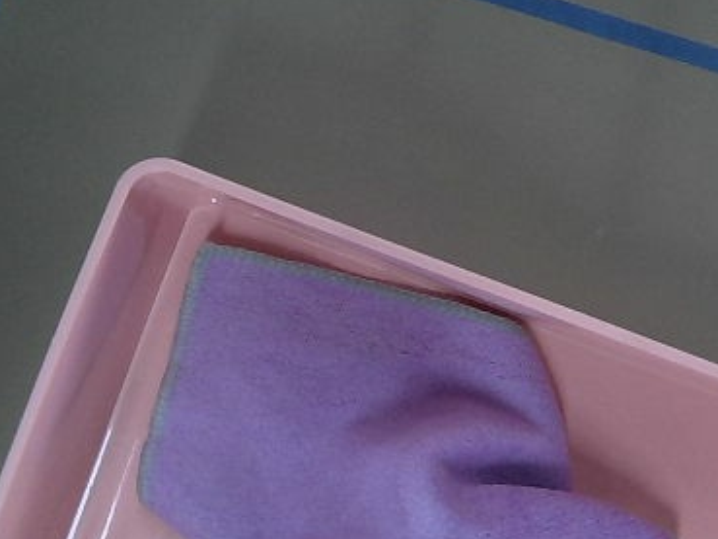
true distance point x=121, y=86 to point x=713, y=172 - 259 mm
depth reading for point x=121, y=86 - 379 mm
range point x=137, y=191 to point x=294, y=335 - 97 mm
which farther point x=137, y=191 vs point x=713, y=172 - Point x=713, y=172
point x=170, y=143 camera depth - 381 mm
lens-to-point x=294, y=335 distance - 355 mm
